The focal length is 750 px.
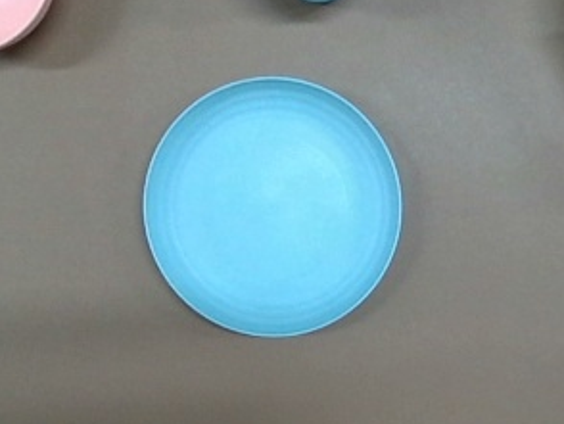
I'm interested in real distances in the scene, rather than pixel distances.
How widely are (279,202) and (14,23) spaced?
9.55 inches

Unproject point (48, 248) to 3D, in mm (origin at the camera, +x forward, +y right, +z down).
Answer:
(610, -187, 31)

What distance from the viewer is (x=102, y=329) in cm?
60.9

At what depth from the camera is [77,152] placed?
60.7cm

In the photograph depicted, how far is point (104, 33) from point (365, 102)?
0.209 m

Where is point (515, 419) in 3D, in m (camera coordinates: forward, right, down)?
(0.591, 0.194, 0.172)

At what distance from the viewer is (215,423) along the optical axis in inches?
23.84

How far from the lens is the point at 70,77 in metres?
0.606

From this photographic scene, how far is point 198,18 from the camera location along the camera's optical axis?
0.599m

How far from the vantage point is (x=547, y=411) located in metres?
0.589

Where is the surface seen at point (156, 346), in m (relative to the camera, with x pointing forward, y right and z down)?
(0.607, -0.102, 0.111)

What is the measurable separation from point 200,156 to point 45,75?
0.448 feet

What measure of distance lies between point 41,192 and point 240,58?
19.1 cm

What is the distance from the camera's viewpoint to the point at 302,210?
23.41 inches

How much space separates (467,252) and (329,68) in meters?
0.182

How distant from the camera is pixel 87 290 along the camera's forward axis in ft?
1.999

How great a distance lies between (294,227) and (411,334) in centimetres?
12.9

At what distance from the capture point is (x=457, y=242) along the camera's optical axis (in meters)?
0.591
